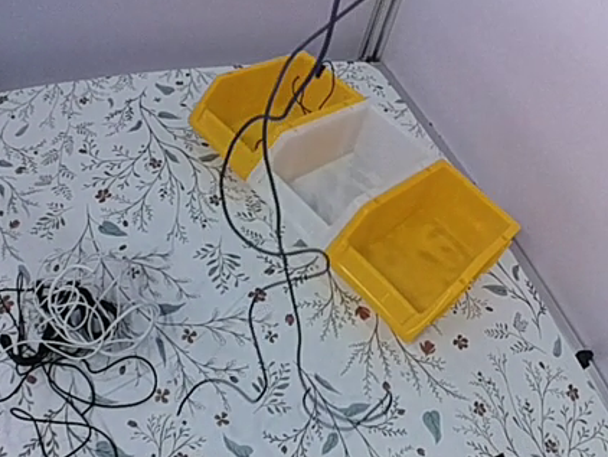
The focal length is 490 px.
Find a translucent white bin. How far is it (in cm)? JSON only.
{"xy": [350, 154], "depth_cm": 62.8}
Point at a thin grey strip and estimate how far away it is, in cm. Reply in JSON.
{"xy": [594, 371], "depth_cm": 52.9}
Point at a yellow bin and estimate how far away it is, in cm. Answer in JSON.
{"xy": [427, 237], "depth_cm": 57.0}
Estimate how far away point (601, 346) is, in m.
0.529
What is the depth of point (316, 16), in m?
0.760
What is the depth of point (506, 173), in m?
0.634
